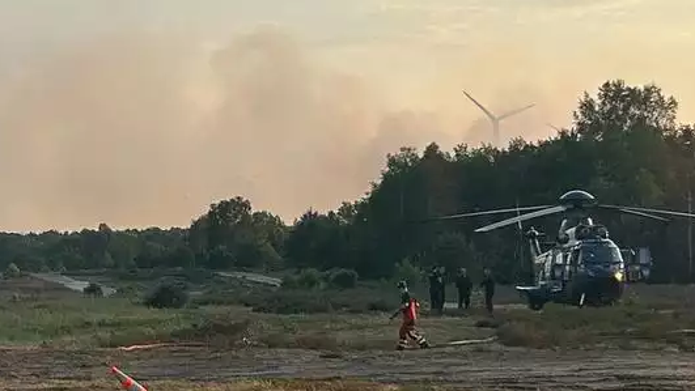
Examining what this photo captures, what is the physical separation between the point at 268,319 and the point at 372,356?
20.9 metres

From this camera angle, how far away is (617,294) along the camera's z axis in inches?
1816

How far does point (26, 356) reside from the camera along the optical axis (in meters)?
30.4

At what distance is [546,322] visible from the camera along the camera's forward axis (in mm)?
39602

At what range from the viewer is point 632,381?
75.6ft

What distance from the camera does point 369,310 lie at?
5701 centimetres

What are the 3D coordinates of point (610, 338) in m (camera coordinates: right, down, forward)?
(6.60, 3.61, 35.96)

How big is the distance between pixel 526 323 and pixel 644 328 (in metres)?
3.11

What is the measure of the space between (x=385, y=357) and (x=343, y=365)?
2.01 meters

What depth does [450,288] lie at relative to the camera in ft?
259

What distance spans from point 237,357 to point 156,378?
6.01m

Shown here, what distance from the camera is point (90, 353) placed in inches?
1220

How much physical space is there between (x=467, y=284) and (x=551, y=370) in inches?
994

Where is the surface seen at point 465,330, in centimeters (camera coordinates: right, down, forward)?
(335, 386, 4043)

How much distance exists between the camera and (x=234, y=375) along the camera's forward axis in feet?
84.1

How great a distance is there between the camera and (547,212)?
1886 inches

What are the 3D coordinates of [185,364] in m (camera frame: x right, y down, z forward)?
(-3.36, 3.51, 28.86)
